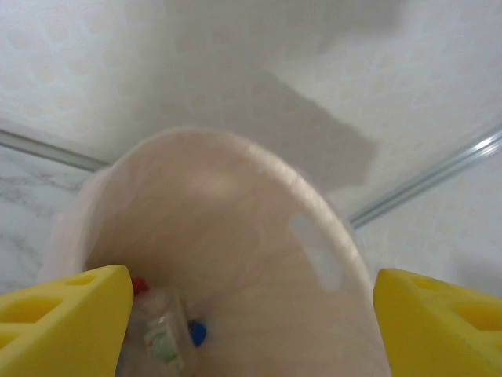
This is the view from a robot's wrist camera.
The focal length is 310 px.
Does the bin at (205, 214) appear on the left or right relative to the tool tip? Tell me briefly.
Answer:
Left, that's it.
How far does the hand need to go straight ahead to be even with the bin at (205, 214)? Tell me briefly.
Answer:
Around 8.8 in forward.
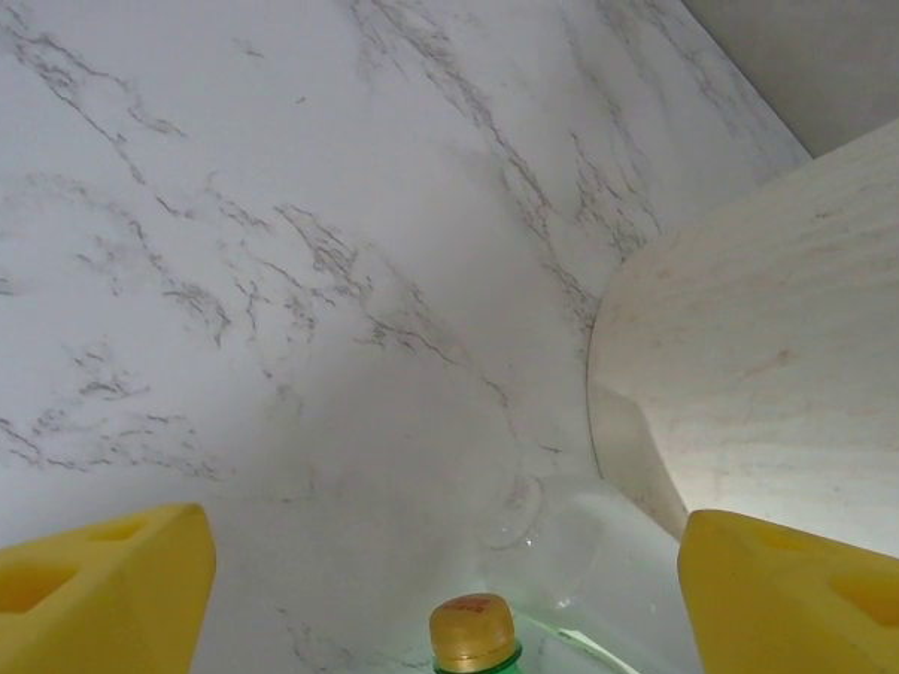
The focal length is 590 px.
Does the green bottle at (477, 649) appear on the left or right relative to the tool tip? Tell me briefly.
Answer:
Right, that's it.
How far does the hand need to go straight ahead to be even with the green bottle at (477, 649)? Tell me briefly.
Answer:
Around 2.2 in forward.
